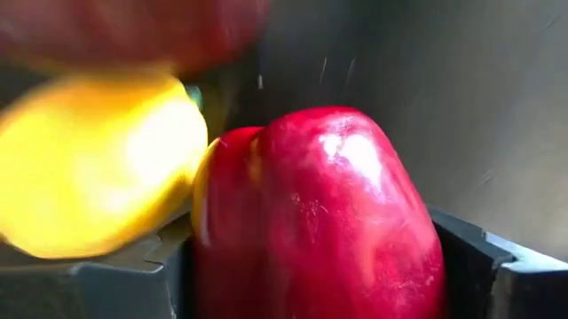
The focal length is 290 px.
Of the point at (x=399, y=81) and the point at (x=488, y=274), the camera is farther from the point at (x=399, y=81).
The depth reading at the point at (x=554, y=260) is 6 centimeters.
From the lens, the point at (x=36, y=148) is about 8 centimeters away.
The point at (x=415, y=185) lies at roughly 14 centimeters from the camera.
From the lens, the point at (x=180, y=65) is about 7 centimeters away.
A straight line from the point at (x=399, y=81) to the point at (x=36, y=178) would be 13 centimeters long.
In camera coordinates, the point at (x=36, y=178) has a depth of 8 centimeters.
